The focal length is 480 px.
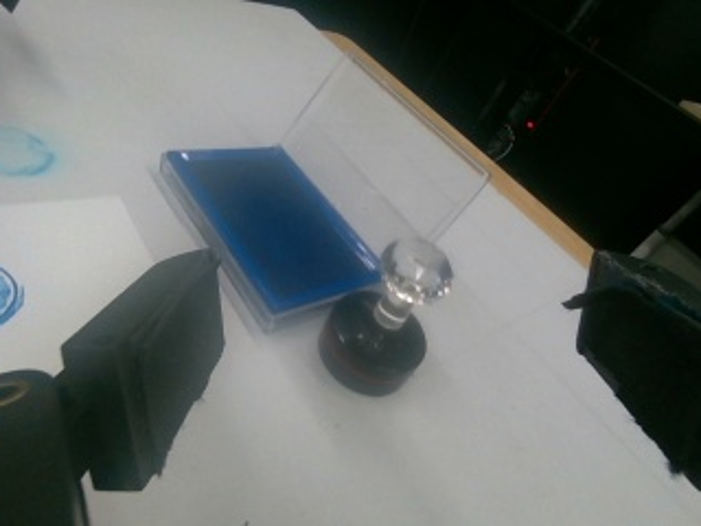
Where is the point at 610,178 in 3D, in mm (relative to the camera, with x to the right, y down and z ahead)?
(906, -295, 1631)

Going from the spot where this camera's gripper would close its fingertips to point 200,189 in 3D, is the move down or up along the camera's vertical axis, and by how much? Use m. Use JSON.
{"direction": "up", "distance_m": 0.050}

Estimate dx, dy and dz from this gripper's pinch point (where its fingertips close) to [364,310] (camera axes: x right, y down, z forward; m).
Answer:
(-0.004, 0.017, 0.128)

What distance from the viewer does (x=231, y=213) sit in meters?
0.28

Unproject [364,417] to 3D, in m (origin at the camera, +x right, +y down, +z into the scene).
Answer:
(0.007, 0.074, 0.228)

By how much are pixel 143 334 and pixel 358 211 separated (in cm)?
26.5

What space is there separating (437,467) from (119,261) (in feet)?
0.61

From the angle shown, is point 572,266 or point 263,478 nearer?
point 263,478

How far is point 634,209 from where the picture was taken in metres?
1.55

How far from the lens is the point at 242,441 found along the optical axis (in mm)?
198

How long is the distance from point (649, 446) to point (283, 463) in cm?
23.8

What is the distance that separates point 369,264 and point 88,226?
0.15m

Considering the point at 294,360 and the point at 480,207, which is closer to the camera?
the point at 294,360

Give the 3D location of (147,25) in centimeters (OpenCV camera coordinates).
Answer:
(-18.8, -22.1, 44.4)

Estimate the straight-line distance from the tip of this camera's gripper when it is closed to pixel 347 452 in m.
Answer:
0.13

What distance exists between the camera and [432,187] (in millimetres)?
288

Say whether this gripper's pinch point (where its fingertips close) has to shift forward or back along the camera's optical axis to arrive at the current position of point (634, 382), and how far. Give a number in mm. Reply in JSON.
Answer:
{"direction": "back", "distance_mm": 31}

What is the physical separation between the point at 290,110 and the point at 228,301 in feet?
0.79

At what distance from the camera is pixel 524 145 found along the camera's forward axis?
1.99 meters

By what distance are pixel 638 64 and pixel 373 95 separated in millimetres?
1568

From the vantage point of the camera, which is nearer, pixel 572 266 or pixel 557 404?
pixel 557 404

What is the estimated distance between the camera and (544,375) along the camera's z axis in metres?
0.30

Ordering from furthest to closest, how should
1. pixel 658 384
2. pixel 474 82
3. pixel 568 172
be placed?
pixel 568 172
pixel 474 82
pixel 658 384

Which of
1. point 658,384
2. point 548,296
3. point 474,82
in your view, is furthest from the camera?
point 474,82

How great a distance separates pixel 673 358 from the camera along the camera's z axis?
2.84 inches

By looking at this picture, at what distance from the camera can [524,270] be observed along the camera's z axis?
386mm

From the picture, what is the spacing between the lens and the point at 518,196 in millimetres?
535
